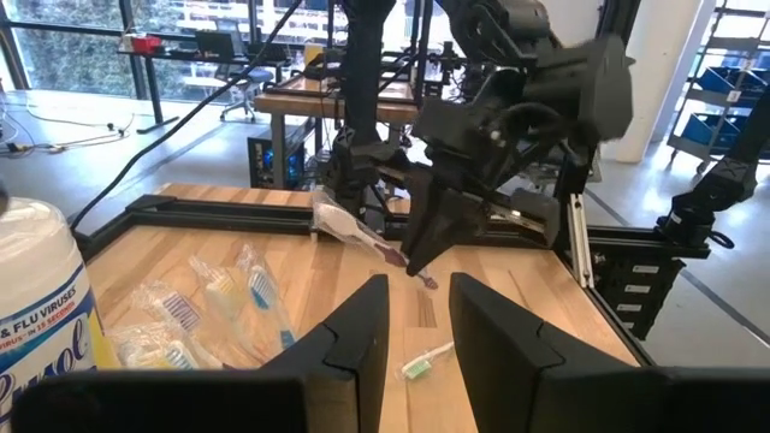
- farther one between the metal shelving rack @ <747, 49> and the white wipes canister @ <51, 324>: The metal shelving rack.
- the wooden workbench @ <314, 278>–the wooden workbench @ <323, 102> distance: 1454 millimeters.
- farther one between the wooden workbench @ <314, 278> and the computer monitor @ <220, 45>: The computer monitor.
